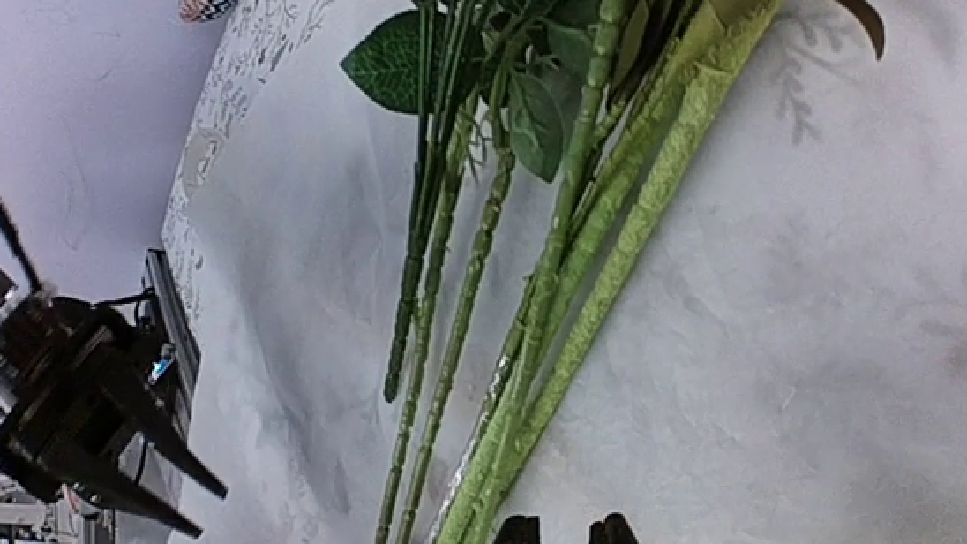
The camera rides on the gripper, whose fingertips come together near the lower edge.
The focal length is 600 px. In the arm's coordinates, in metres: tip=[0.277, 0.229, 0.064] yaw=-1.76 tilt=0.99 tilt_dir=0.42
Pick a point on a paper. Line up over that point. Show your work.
Paper: at (840, 401)
Where the gripper would land: (715, 494)
Gap right in the picture ≈ 0.033 m
Gap up in the picture ≈ 0.020 m
Picture right, in the arm's axes = (cos(yaw), sin(yaw)) = (cos(-1.76), sin(-1.76)) = (-0.188, -0.982)
Picture up, in the arm's axes = (-sin(yaw), cos(yaw)) = (0.982, -0.188)
Move = gap right * picture right + gap up * picture up = 0.033 * (-0.188, -0.982) + 0.020 * (0.982, -0.188) = (0.013, -0.036) m
Goal = tip + move = (0.277, 0.229) + (0.013, -0.036) = (0.290, 0.193) m
Length of the move = sqrt(0.013^2 + (-0.036)^2) = 0.038 m
Lined up before moving (within 0.02 m)? 0.038 >= 0.02, so no
